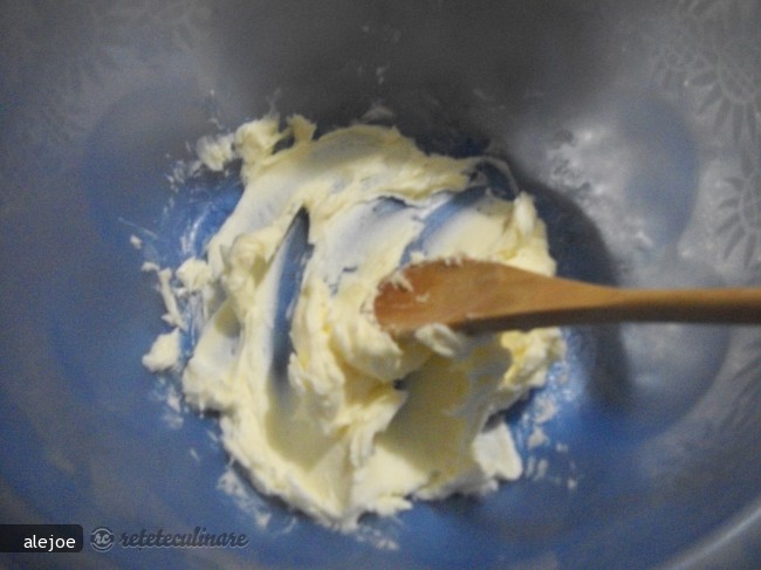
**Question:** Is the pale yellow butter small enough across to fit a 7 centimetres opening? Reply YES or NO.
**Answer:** NO

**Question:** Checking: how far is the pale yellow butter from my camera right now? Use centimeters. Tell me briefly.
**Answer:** From the viewpoint of this photo, the pale yellow butter is 40.4 centimetres away.

